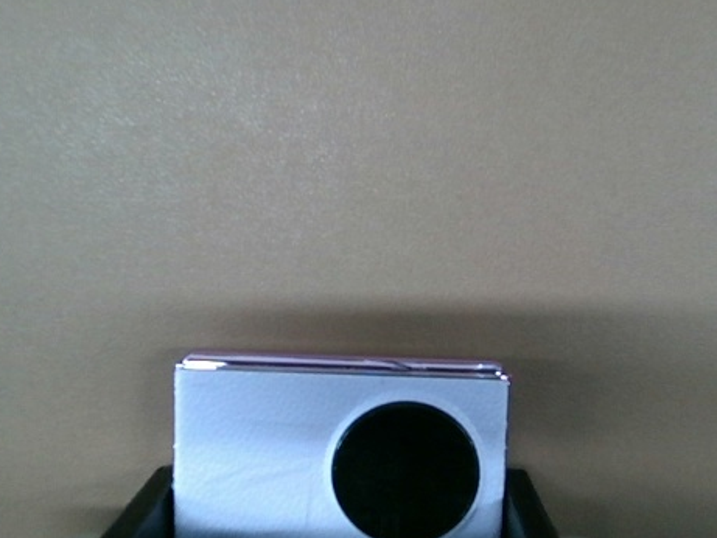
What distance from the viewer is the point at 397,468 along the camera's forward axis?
12.8 cm

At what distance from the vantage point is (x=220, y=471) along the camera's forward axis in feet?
0.430

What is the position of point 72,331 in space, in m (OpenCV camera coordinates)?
(-0.069, 0.015, 0.149)

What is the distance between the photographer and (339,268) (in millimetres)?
148

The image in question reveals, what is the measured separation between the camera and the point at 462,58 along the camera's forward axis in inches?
5.71

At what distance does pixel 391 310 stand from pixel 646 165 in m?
0.073

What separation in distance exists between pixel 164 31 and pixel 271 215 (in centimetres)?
5.1

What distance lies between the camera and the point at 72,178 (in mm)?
147

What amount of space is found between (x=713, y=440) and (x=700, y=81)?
0.091 metres

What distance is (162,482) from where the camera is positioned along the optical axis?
0.475ft

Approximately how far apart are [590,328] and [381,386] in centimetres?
5.7

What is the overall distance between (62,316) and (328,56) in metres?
0.090

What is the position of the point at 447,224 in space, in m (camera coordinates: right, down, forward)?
(0.022, -0.011, 0.147)

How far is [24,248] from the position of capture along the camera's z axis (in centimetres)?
14.8

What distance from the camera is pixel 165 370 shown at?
14.9 centimetres

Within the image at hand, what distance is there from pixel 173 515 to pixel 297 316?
5.5 centimetres

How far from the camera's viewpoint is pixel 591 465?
150mm

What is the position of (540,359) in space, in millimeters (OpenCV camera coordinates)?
(45, 23, 149)
